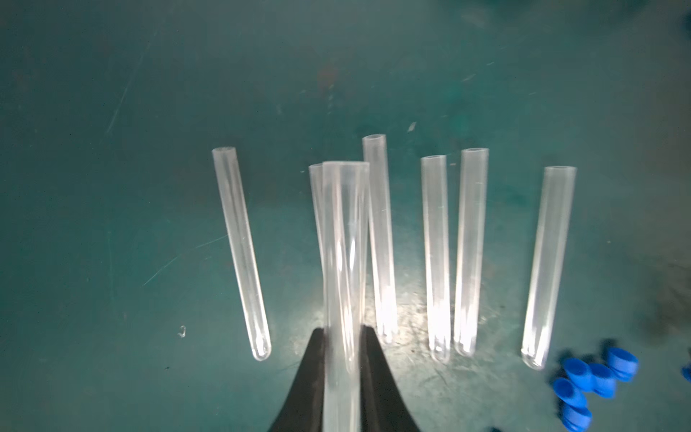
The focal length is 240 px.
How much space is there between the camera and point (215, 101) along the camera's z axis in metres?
0.174

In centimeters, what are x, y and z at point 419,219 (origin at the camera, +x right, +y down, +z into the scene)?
(5.8, 0.6, 18.4)

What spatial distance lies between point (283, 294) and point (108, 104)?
0.178m

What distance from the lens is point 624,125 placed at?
18.7 cm

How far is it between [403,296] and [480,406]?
4.31 inches

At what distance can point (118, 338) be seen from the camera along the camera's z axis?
18.3 centimetres

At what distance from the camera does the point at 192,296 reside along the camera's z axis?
0.595 ft

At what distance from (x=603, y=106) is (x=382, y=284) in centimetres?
21.3

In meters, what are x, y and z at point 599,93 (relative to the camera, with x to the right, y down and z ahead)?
(0.197, -0.085, 0.184)

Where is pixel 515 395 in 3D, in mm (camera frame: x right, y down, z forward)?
(141, 141, 197)

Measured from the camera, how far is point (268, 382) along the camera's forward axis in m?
0.188

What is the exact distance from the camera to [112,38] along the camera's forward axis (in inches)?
6.67

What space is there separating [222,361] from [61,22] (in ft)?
0.832

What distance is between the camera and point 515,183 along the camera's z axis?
0.186m

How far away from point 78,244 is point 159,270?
59 mm

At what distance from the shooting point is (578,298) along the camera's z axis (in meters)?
0.194

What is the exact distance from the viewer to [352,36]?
0.574ft
